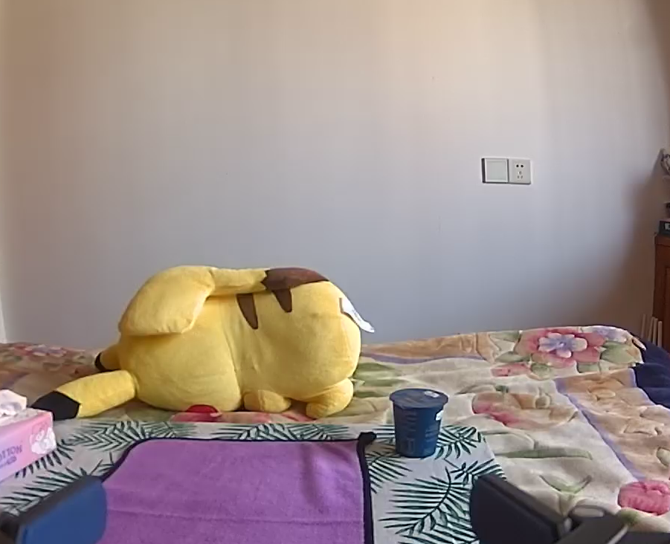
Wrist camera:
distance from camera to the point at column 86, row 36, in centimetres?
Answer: around 175.7 cm
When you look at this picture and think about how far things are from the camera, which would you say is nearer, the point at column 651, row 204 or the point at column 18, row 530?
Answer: the point at column 18, row 530
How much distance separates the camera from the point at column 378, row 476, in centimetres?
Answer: around 55.1 cm
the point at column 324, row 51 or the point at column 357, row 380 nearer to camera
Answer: the point at column 357, row 380
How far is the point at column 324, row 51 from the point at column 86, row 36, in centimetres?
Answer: around 87.5 cm
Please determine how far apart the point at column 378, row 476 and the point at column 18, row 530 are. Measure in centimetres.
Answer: around 51.1 cm
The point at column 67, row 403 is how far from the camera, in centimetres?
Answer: around 70.0 cm
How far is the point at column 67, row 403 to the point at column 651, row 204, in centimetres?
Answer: around 187.3 cm
